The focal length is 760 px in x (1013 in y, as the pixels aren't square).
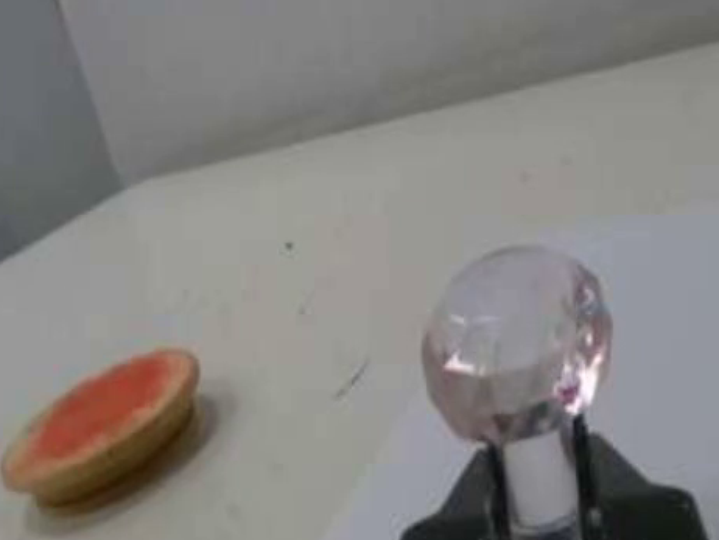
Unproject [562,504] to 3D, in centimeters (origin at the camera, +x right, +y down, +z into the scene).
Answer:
(3.3, 2.9, 11.9)

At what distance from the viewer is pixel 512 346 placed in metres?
0.114

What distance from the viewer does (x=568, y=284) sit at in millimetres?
117

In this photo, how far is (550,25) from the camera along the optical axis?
1.827 ft

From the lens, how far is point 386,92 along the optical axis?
65.1 centimetres

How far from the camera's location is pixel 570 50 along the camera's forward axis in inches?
21.83

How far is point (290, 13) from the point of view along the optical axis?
2.219 ft

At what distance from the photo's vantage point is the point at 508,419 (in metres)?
0.113

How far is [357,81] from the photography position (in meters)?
0.663

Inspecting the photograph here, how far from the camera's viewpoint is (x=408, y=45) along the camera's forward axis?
0.625m
